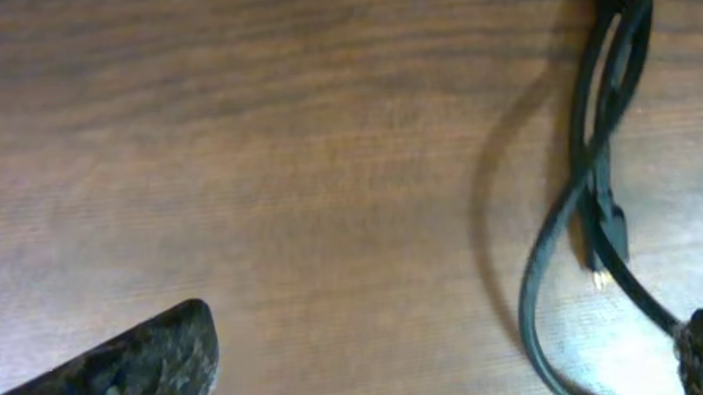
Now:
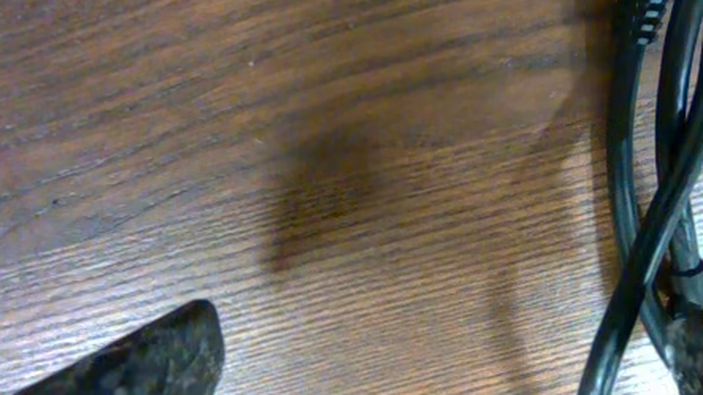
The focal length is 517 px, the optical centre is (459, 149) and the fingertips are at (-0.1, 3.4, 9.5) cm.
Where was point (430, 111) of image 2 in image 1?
[460, 71]
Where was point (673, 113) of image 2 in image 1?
[608, 87]
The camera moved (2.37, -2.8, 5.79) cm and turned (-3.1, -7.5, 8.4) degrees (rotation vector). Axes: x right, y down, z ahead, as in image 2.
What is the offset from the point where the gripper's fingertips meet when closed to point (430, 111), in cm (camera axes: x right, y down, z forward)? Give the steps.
Match in image 1: (460, 71)
Lens distortion: small
With the camera's turn undone = (460, 71) rotated by (3.1, 7.5, -8.4) degrees = (514, 37)
Disparity in x = 514 − 430 = 84 px
Pixels from centre = 514 − 459 = 55 px
Depth = (focal length × move right − pixels from centre × move ahead) ÷ disparity = (517 × 2.37 − 55 × 5.79) ÷ 84 = (1225.29 − 318.45) ÷ 84 = 906.84 ÷ 84 = 10.8 cm
Right of the camera = (x − centre x) × depth ÷ focal length = (430 − 459) × 10.8 ÷ 517 = -0.6 cm
Down from the camera = (y − centre y) × depth ÷ focal length = (111 − 149) × 10.8 ÷ 517 = -0.8 cm
Offset = (right, down, depth) − fingertips = (-0.6, -0.8, 10.8) − (-0.1, 3.4, 9.5) = (-0.5, -4.2, 1.3) cm
Would closing now pinch that exact spot? no
